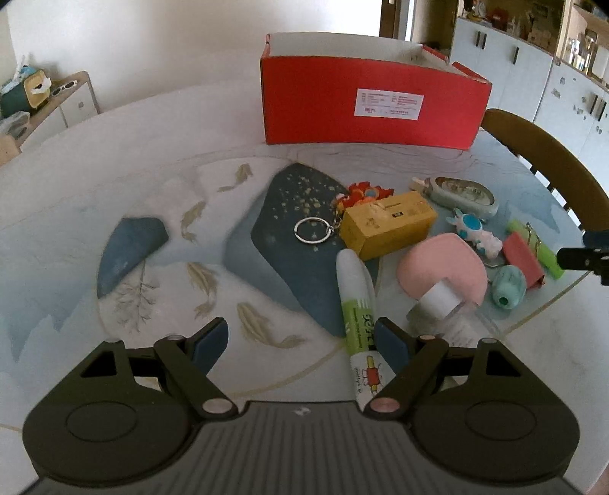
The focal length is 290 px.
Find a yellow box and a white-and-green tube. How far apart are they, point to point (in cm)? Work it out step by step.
Yellow box: pixel (388, 225), depth ≈ 19.6 cm
White-and-green tube: pixel (360, 316), depth ≈ 16.7 cm
Difference across the image ≈ 6.4 cm
Depth difference = 19.6 - 16.7 = 2.9 cm
Straight-line distance = √(difference across the image² + depth difference²) = √(6.4² + 2.9²) = 7.0 cm
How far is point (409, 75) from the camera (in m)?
0.247
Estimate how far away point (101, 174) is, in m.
0.303
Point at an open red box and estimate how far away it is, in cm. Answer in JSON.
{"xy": [373, 103], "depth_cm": 27.8}
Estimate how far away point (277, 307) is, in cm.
19.1
